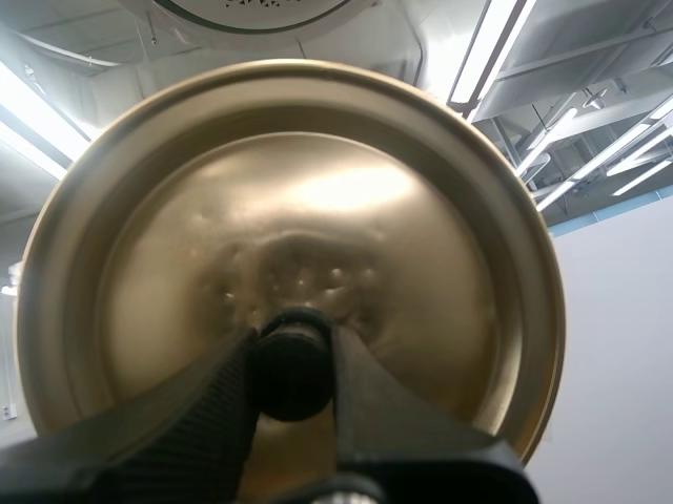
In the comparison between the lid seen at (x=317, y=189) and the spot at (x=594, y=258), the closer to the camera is the lid seen at (x=317, y=189).
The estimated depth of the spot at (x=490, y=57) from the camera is 1.92 meters.
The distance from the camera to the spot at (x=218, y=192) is 0.14 meters.
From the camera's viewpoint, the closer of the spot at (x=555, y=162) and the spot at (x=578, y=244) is the spot at (x=578, y=244).
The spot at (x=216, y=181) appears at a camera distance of 0.14 meters.
